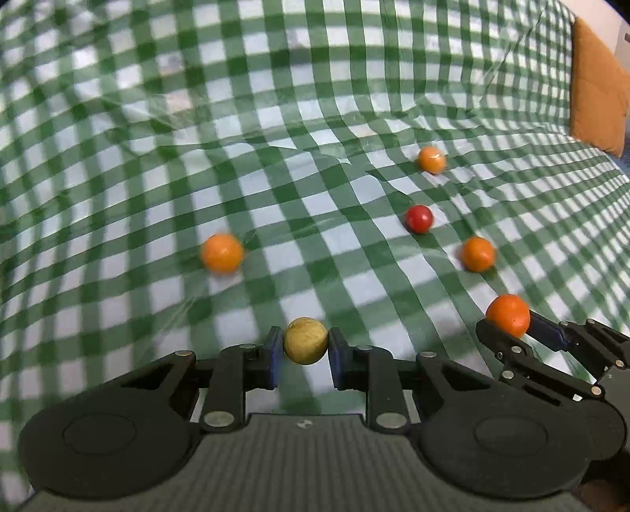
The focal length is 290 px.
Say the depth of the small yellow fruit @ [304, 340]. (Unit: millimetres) 125 millimeters
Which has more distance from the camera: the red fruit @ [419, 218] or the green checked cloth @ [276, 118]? the green checked cloth
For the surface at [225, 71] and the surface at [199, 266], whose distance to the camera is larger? the surface at [225, 71]
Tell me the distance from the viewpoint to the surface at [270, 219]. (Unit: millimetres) 303 millimeters
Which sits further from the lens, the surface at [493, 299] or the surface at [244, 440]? the surface at [493, 299]
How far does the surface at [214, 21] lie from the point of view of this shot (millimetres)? 270 millimeters
